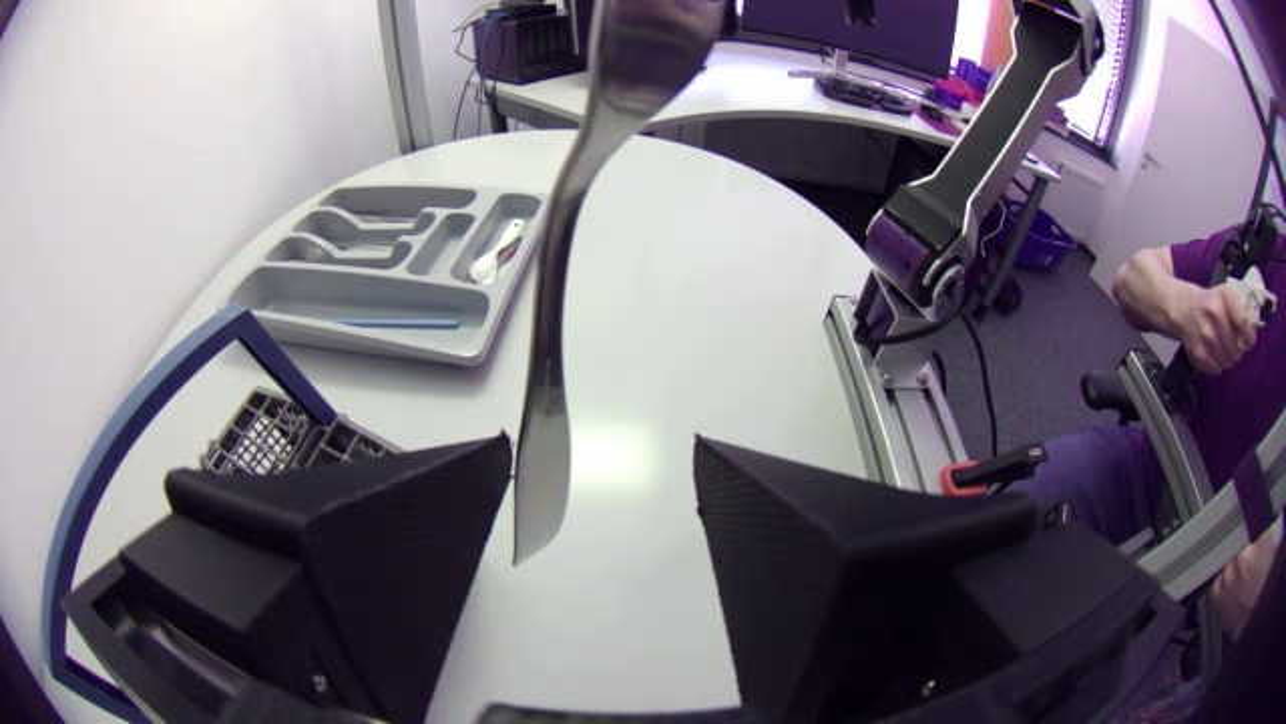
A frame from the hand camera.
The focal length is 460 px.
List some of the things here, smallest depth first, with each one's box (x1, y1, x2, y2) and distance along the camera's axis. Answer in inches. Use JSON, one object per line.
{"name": "gray cutlery tray", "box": [227, 187, 547, 366], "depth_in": 18.8}
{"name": "white desk", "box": [76, 131, 870, 724], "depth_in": 19.0}
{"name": "computer monitor", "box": [739, 0, 958, 80], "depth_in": 47.4}
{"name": "black keyboard", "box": [814, 76, 912, 115], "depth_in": 48.2}
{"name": "white desk", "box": [496, 42, 1059, 320], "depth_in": 49.7}

